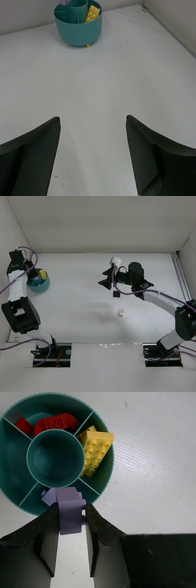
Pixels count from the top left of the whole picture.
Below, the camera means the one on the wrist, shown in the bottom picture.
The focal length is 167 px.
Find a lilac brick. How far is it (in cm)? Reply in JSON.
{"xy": [69, 496], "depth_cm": 15.0}
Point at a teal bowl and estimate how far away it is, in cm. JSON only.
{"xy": [5, 469], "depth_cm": 23.7}
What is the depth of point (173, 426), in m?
0.319
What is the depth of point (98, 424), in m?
0.207
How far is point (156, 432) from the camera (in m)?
0.315
